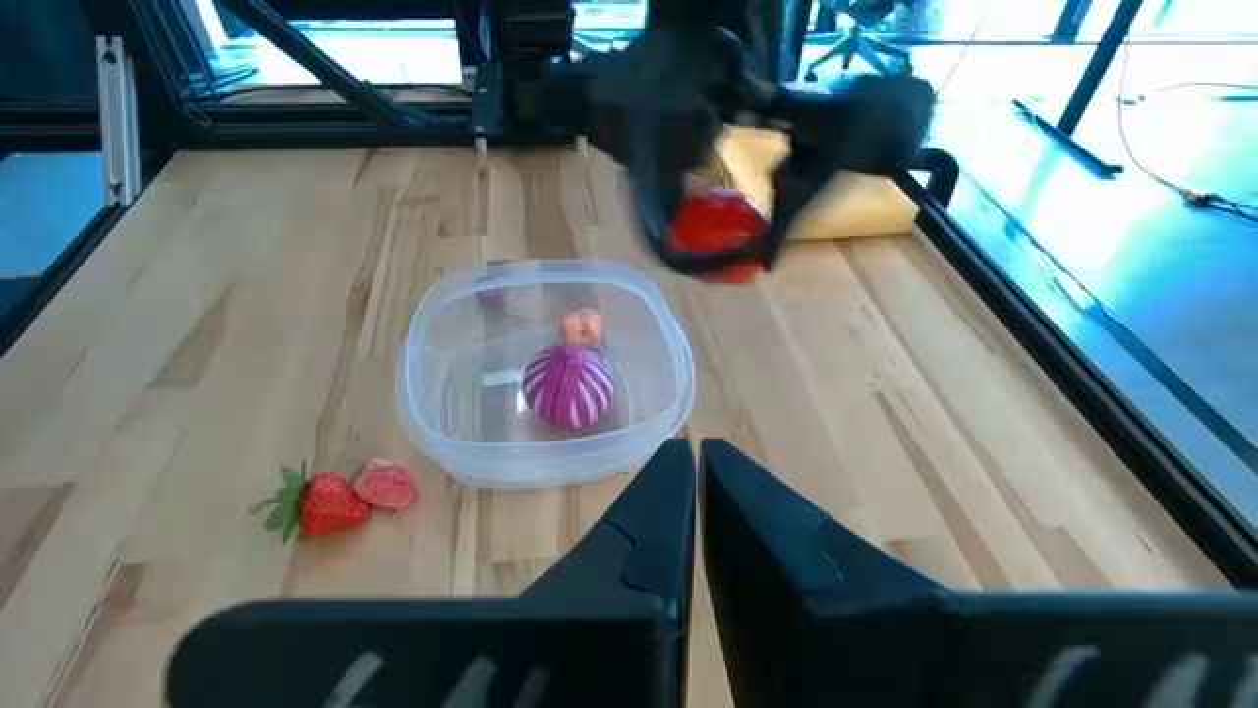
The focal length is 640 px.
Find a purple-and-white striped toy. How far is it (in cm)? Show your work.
Location: (571, 390)
Edge pixels: (523, 386), (612, 386)
Size in the image = 612 - 523 = 89 px
Real size ≈ 5.5 cm
Distance = focal length · real size / size in the image = 640 · 5.5 / 89 = 39.6 cm
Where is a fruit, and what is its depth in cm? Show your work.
Location: (386, 490)
Edge pixels: (365, 466), (405, 506)
Size in the image = √((405 - 365)² + (506 - 466)²) = 57 px
Real size ≈ 3.3 cm
Distance = focal length · real size / size in the image = 640 · 3.3 / 57 = 37.1 cm
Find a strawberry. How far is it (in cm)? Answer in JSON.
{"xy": [317, 502], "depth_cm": 33.2}
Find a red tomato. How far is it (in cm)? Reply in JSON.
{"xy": [718, 223], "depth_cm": 29.7}
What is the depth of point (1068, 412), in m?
0.443
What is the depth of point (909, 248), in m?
0.590
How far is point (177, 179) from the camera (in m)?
0.607
